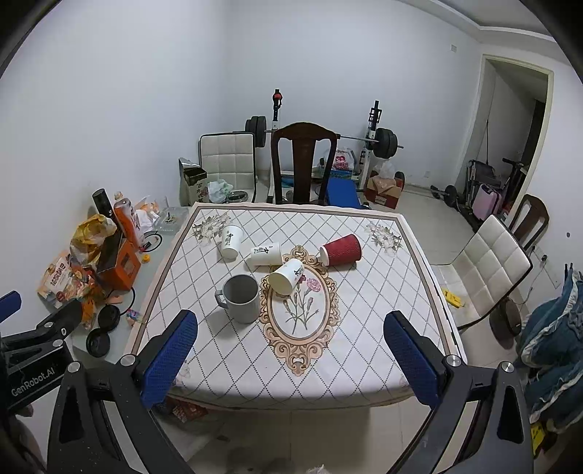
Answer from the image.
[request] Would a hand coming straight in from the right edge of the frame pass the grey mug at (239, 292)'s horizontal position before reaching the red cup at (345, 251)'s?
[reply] No.
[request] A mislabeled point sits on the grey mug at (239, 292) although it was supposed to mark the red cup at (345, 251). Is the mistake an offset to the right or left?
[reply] Left.
